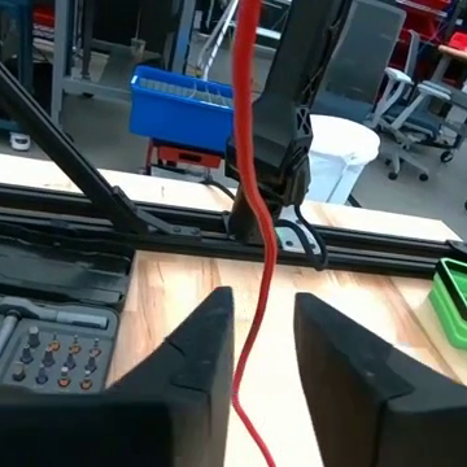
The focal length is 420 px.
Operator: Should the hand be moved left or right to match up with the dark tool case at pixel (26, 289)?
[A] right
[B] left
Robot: [B]
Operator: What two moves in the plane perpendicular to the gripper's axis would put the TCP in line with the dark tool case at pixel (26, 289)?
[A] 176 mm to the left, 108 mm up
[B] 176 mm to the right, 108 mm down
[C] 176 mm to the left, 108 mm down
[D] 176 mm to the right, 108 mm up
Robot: [C]
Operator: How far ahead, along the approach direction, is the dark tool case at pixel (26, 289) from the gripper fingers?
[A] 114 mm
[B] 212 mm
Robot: [B]
